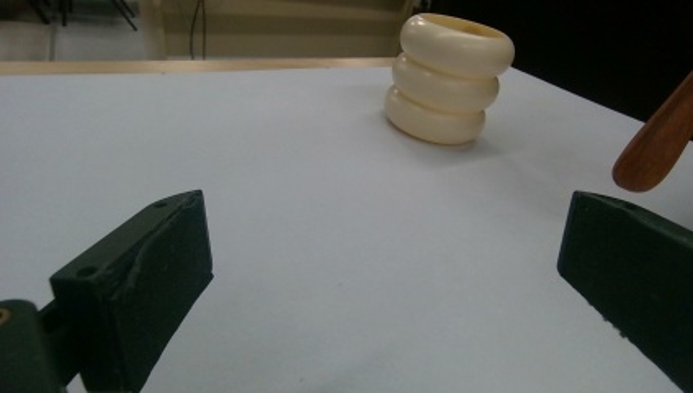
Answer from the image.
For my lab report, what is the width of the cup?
9.9 centimetres
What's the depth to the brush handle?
21.9 centimetres
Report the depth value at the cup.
30.6 centimetres
